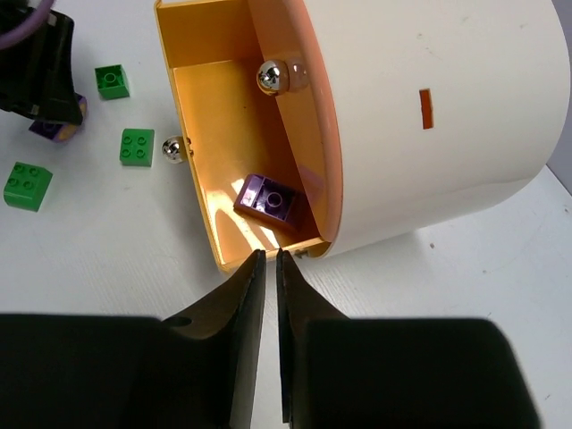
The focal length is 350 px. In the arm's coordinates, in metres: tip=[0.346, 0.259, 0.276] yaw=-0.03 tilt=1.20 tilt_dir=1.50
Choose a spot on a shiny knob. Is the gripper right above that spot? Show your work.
Shiny knob: at (273, 75)
Spot straight below the gripper: (252, 302)
Gap right in the image ≈ 0.000 m
Gap up in the image ≈ 0.125 m
Image right, in the arm's axes = (cos(yaw), sin(yaw)) = (cos(-0.03), sin(-0.03)) = (1.000, -0.030)
Image up, in the arm's axes = (-sin(yaw), cos(yaw)) = (0.030, 1.000)
Move = gap right × image right + gap up × image up = 0.000 × (1.000, -0.030) + 0.125 × (0.030, 1.000) = (0.004, 0.125) m
Goal = tip + move = (0.346, 0.259) + (0.004, 0.125) = (0.350, 0.384) m
Length of the move = √(0.004² + 0.125²) = 0.125 m
Lined up (within 0.02 m)? 0.125 ≥ 0.02, so no
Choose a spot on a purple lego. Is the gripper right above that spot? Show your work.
Purple lego: at (269, 201)
Spot straight below the gripper: (252, 302)
Gap right in the image ≈ 0.008 m
Gap up in the image ≈ 0.076 m
Image right, in the arm's axes = (cos(yaw), sin(yaw)) = (cos(-0.03), sin(-0.03)) = (1.000, -0.030)
Image up, in the arm's axes = (-sin(yaw), cos(yaw)) = (0.030, 1.000)
Move = gap right × image right + gap up × image up = 0.008 × (1.000, -0.030) + 0.076 × (0.030, 1.000) = (0.010, 0.076) m
Goal = tip + move = (0.346, 0.259) + (0.010, 0.076) = (0.356, 0.335) m
Length of the move = √(0.010² + 0.076²) = 0.077 m
Lined up (within 0.02 m)? 0.077 ≥ 0.02, so no
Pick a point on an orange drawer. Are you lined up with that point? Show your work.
Orange drawer: at (308, 107)
Spot straight below the gripper: (252, 302)
Gap right in the image ≈ 0.021 m
Gap up in the image ≈ 0.093 m
Image right, in the arm's axes = (cos(yaw), sin(yaw)) = (cos(-0.03), sin(-0.03)) = (1.000, -0.030)
Image up, in the arm's axes = (-sin(yaw), cos(yaw)) = (0.030, 1.000)
Move = gap right × image right + gap up × image up = 0.021 × (1.000, -0.030) + 0.093 × (0.030, 1.000) = (0.024, 0.092) m
Goal = tip + move = (0.346, 0.259) + (0.024, 0.092) = (0.370, 0.351) m
Length of the move = √(0.024² + 0.092²) = 0.095 m
Lined up (within 0.02 m)? 0.095 ≥ 0.02, so no
